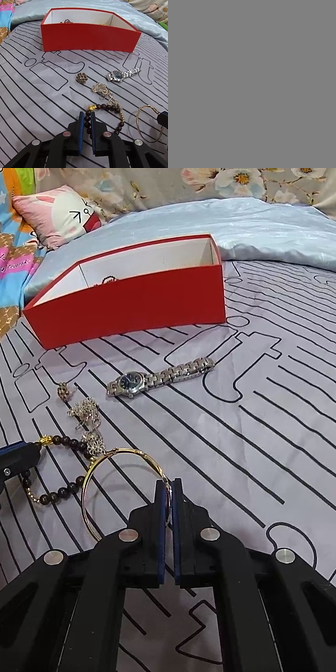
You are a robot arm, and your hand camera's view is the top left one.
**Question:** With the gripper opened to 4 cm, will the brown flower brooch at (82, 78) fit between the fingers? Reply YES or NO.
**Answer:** YES

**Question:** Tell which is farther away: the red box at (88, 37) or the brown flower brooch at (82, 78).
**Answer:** red box

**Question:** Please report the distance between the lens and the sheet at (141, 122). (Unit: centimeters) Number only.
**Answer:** 14.1

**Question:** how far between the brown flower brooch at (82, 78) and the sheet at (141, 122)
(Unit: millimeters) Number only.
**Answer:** 123

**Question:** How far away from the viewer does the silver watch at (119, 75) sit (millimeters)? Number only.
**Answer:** 181

